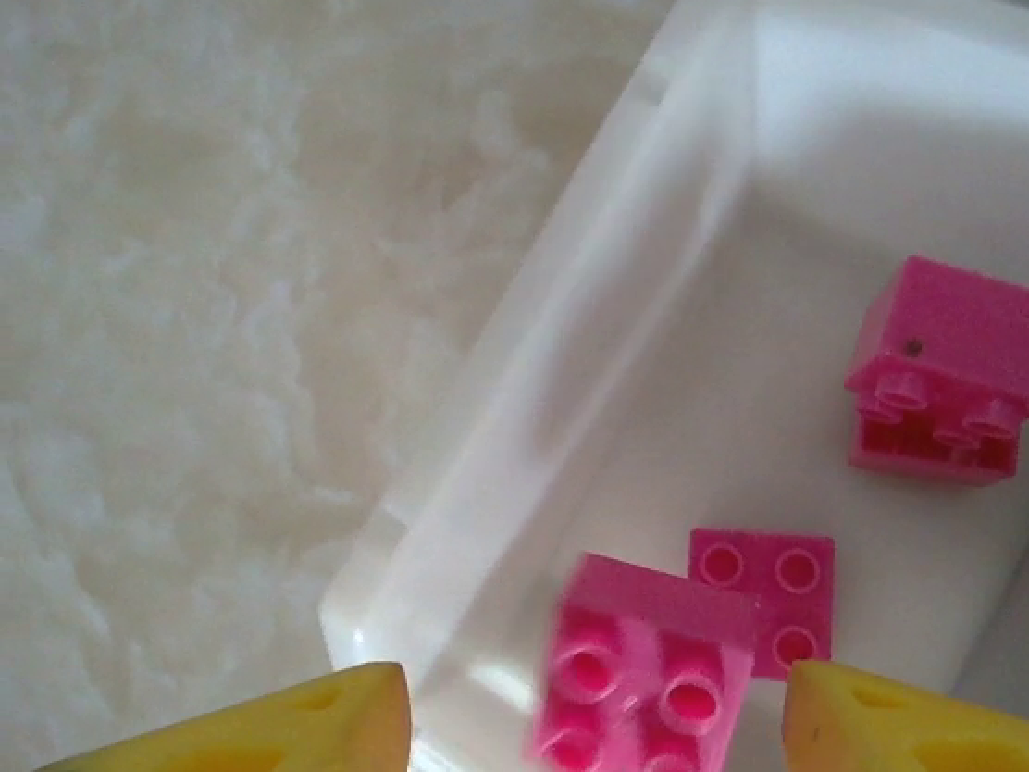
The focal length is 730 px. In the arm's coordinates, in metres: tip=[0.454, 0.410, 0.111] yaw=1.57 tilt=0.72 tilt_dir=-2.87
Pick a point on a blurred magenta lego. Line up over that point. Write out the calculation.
Blurred magenta lego: at (646, 708)
Spot straight below the gripper: (631, 679)
Gap right in the image: about 0.001 m
Gap up in the image: about -0.005 m
Image right, in the arm's axes = (cos(yaw), sin(yaw)) = (cos(1.57), sin(1.57)) = (0.001, 1.000)
Image up, in the arm's axes = (-sin(yaw), cos(yaw)) = (-1.000, 0.001)
Move = gap right * image right + gap up * image up = 0.001 * (0.001, 1.000) + (-0.005) * (-1.000, 0.001) = (0.005, 0.001) m
Target = tip + move = (0.454, 0.410) + (0.005, 0.001) = (0.459, 0.411) m
Distance to move = sqrt(0.005^2 + 0.001^2) = 0.005 m
Already lined up (within 0.02 m)? 0.005 < 0.02, so yes
